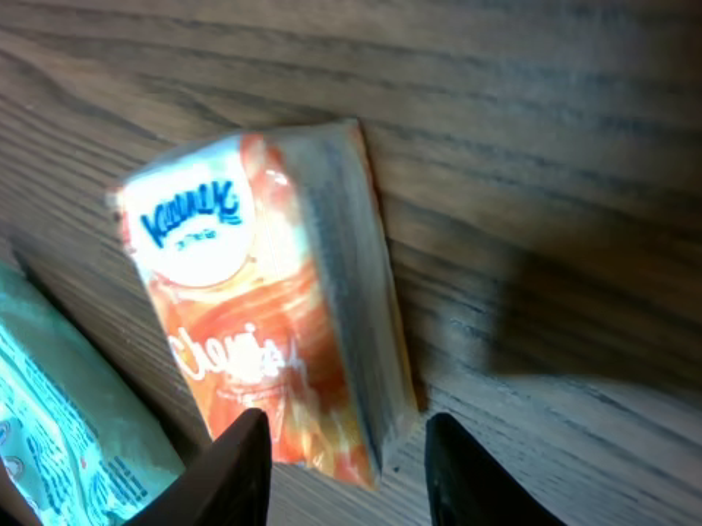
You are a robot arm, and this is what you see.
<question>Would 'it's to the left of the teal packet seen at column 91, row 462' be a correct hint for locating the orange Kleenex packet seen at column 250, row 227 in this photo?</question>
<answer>no</answer>
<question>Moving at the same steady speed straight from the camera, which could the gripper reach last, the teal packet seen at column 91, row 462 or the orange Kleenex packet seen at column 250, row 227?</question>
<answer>the teal packet</answer>
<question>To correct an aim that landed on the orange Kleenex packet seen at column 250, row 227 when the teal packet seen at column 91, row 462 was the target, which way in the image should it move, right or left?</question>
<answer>left</answer>
